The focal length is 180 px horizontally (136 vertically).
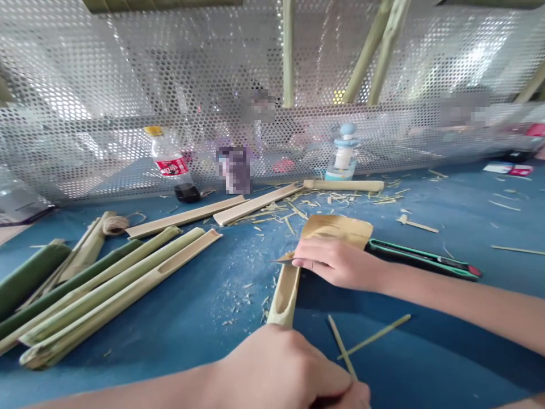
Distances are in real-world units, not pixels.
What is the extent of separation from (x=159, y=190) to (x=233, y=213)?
0.991 ft

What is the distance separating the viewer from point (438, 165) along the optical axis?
0.657 meters

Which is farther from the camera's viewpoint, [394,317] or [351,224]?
[351,224]

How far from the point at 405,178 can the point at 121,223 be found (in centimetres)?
78.2

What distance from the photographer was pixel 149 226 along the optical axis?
1.222ft

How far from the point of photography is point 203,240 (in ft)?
1.099

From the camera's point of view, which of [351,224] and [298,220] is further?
[298,220]

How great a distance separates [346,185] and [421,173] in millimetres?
312

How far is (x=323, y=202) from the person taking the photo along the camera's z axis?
467mm

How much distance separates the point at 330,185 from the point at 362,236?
0.244 m

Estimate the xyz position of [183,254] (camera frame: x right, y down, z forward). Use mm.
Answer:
(-153, 114, 303)

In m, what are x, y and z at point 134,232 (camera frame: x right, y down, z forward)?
(-0.286, 0.076, 0.366)

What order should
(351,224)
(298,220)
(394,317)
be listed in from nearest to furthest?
(394,317) → (351,224) → (298,220)

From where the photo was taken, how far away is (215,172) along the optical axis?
1.660ft

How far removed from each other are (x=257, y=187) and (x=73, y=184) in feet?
1.781

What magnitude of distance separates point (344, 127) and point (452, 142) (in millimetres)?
804

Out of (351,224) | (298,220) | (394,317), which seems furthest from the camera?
(298,220)

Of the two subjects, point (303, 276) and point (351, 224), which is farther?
point (351, 224)

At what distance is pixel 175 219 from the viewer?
0.383 metres

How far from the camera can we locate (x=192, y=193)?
1.594 feet

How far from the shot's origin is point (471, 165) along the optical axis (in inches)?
25.20

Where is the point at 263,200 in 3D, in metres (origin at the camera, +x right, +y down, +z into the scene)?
(-0.023, -0.014, 0.445)

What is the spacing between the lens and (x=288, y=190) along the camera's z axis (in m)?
0.512
